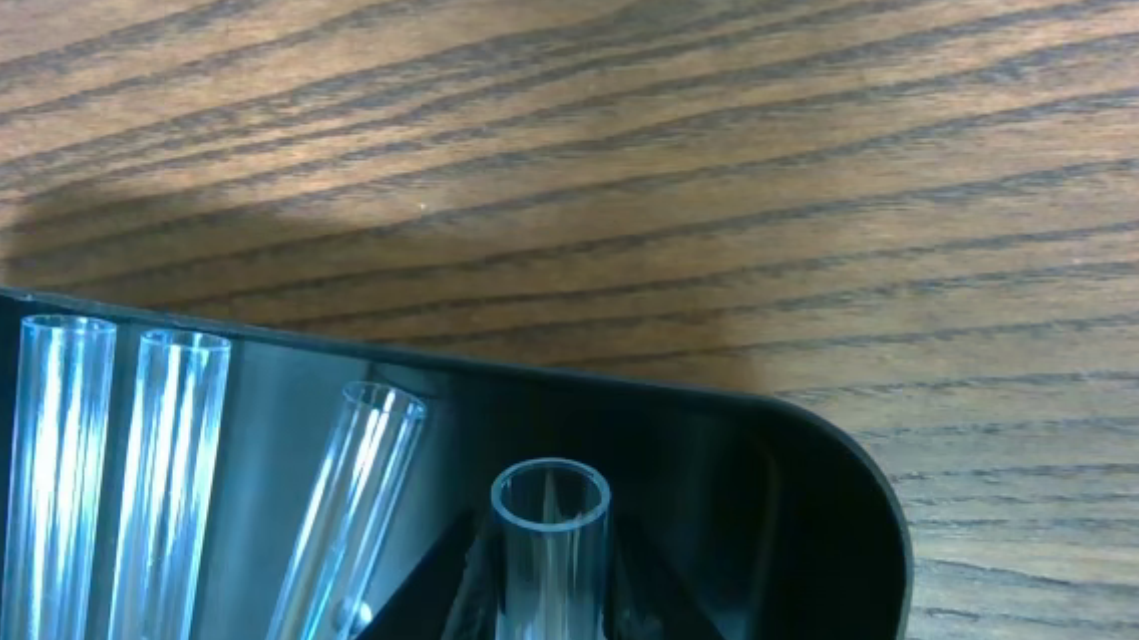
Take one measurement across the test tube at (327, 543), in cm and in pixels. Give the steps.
Actual span ≈ 1.8 cm
Opposite edges: (299, 535), (376, 559)
Apparent span = sqrt((376 - 299)^2 + (559 - 535)^2) = 81 px
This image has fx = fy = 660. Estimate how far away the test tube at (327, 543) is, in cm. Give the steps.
Depth = focal length * actual span / apparent span = 660 * 1.8 / 81 = 14.7 cm
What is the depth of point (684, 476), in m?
0.129
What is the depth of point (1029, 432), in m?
0.120
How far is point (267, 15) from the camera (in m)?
0.140
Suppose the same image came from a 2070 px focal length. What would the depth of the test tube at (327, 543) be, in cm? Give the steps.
Depth = focal length * actual span / apparent span = 2070 * 1.8 / 81 = 46.0 cm
